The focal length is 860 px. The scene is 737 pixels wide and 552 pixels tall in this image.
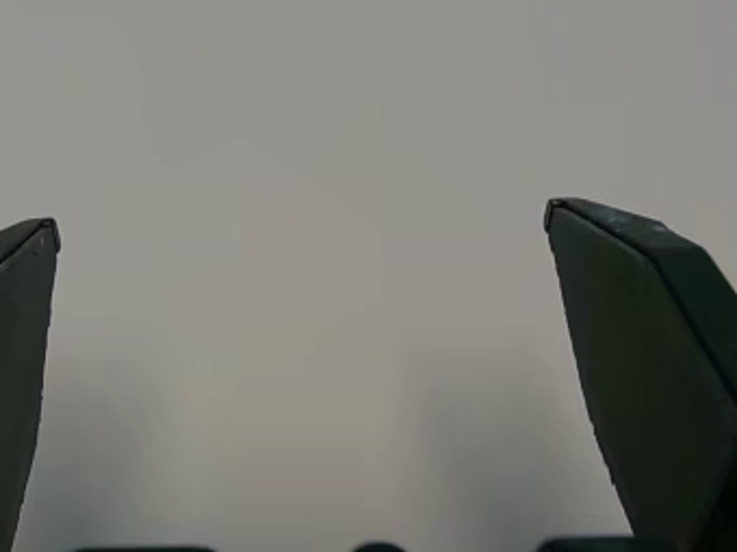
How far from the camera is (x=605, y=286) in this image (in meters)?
0.110

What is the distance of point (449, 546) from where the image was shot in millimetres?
166

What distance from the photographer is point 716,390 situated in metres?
0.086

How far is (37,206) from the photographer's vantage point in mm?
209

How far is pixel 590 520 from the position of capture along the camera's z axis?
0.173m

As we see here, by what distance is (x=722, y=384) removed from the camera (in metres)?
0.085

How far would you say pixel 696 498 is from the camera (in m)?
0.089
